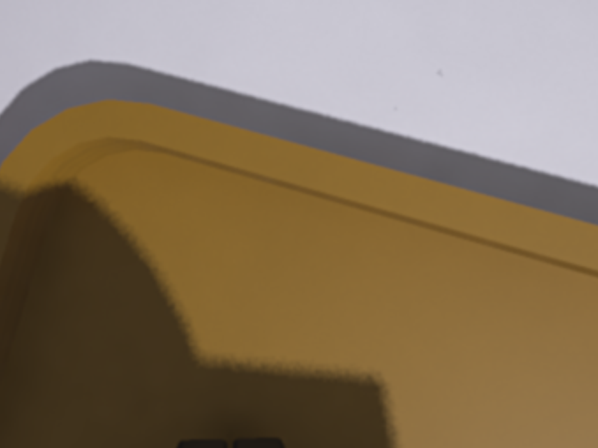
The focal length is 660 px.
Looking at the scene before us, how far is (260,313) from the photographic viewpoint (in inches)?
5.31

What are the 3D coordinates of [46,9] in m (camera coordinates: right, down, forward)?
(-0.058, -0.049, 0.146)

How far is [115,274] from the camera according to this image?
138mm

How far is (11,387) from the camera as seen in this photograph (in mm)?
138

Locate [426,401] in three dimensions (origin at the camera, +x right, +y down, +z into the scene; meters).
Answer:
(0.024, 0.034, 0.131)

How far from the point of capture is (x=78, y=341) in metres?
0.138

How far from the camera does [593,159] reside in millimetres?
134

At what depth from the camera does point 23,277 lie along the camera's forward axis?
0.135 metres

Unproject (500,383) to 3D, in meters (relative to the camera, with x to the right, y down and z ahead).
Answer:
(0.038, 0.030, 0.130)

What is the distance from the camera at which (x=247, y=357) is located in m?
0.135

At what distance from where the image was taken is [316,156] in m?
0.120

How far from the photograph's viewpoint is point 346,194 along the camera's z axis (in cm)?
11.9
